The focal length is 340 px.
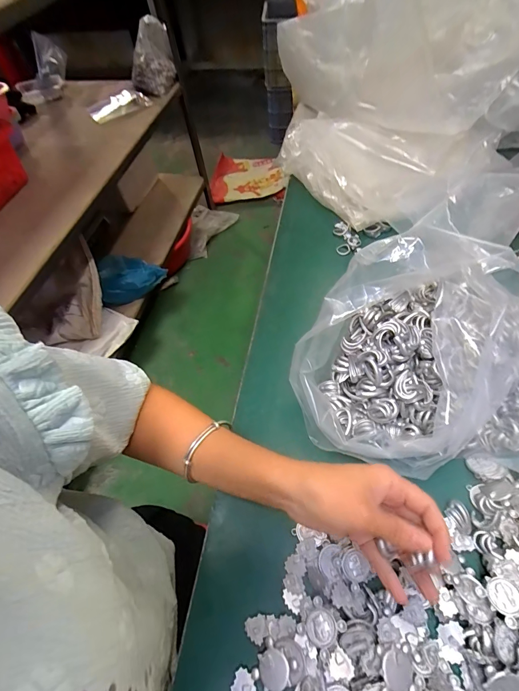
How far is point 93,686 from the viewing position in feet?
0.523

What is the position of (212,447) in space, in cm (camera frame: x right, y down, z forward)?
(-4.1, 9.0, 30.2)

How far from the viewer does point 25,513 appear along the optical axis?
0.586ft

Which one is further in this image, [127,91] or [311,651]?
[127,91]

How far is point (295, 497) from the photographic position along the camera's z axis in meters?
0.255

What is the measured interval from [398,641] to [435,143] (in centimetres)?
72.9

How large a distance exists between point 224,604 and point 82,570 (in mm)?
174

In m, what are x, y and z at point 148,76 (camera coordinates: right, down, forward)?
(-0.359, -0.869, 1.098)

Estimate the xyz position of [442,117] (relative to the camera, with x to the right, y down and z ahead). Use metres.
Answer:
(0.339, -0.423, 0.630)

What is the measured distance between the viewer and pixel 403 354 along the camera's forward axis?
1.112 feet

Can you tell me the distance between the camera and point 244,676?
0.279 meters

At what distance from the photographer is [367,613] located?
0.294m

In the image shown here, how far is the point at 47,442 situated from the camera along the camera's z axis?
8.36 inches

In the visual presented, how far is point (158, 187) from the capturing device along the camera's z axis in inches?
57.51

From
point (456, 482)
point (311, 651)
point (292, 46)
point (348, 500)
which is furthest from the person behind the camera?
point (292, 46)

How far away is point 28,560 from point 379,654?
26.8cm

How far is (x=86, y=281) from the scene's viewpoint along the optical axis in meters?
1.141

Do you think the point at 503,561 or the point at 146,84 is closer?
the point at 503,561

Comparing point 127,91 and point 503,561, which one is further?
point 127,91

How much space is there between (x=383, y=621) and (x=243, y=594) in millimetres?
122

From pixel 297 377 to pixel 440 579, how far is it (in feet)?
0.715

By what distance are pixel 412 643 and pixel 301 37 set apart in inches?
36.96

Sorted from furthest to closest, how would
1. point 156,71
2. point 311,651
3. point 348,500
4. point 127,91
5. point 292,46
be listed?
point 127,91 → point 156,71 → point 292,46 → point 311,651 → point 348,500
